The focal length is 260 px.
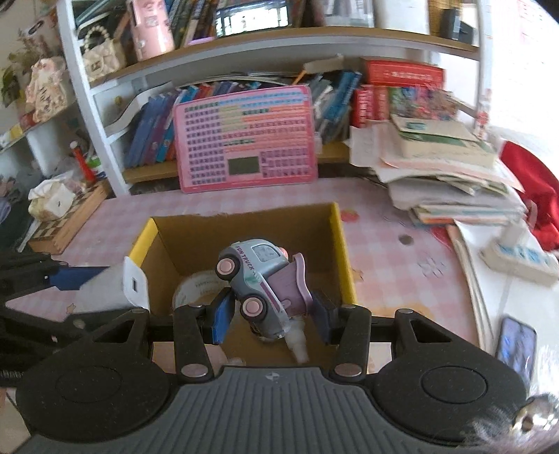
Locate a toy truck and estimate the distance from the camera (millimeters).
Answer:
(258, 279), 133 millimeters

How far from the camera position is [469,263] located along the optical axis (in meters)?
0.313

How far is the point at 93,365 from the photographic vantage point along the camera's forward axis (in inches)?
1.92

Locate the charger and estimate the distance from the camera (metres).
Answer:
(134, 283), 0.156 metres

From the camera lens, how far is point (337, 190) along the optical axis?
1.735 ft

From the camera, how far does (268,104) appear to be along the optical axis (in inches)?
20.44

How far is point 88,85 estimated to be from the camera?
454mm

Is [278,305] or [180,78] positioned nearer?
[278,305]

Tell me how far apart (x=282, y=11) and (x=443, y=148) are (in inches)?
15.76

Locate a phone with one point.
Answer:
(517, 345)

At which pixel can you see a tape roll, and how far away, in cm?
(195, 286), 34.2 cm

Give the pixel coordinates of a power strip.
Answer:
[517, 255]

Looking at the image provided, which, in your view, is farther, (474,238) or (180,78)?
(180,78)

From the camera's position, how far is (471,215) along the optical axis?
365 mm

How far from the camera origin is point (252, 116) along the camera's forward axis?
0.530 metres

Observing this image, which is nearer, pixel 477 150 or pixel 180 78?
pixel 477 150

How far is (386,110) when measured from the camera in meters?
0.585

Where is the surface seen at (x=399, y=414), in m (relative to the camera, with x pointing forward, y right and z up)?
(0.037, 0.025, -0.036)

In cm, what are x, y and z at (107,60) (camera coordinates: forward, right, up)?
(42.3, -38.2, 40.3)

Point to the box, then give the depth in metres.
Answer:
(341, 251), 0.245 metres

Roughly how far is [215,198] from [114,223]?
0.264 metres

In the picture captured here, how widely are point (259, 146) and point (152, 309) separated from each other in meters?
0.399

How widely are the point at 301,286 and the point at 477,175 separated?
1.354 ft
